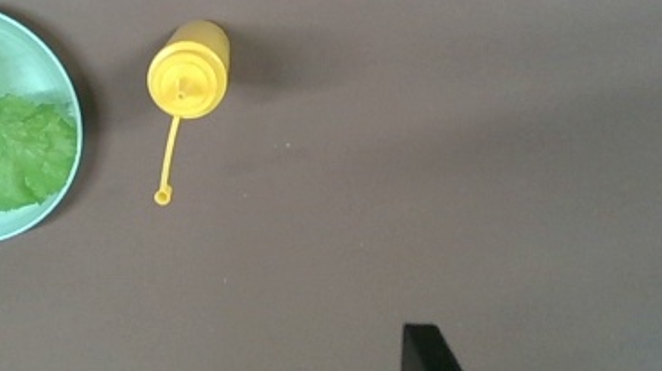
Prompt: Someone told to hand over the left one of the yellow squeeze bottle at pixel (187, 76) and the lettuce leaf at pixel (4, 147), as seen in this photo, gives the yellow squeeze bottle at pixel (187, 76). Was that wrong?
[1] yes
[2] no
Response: [1] yes

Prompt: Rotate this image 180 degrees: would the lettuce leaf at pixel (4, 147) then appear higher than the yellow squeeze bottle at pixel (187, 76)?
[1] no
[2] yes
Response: [2] yes

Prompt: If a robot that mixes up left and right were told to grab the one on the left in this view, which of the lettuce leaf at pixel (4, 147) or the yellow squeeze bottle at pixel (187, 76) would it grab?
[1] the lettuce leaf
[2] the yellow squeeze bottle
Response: [2] the yellow squeeze bottle

